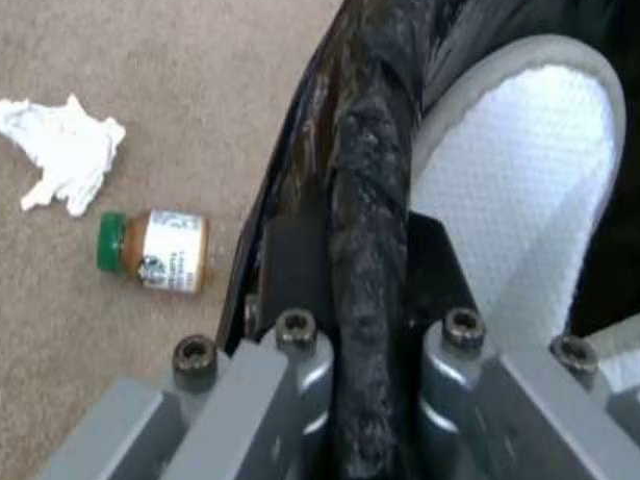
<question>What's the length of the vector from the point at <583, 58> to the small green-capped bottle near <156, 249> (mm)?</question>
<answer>~340 mm</answer>
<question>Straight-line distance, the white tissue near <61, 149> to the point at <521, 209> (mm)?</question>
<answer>~423 mm</answer>
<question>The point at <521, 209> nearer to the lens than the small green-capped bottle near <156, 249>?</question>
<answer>Yes</answer>
